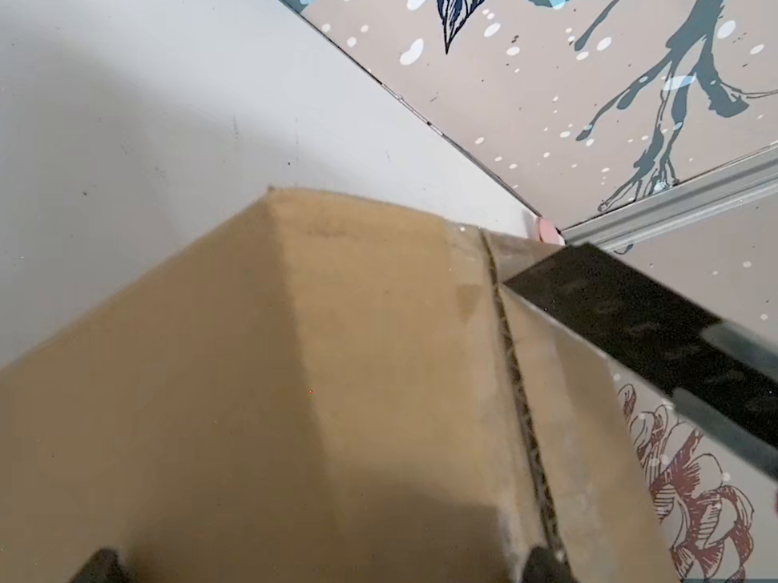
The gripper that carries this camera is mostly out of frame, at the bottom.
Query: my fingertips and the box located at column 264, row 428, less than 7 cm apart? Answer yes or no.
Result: Yes
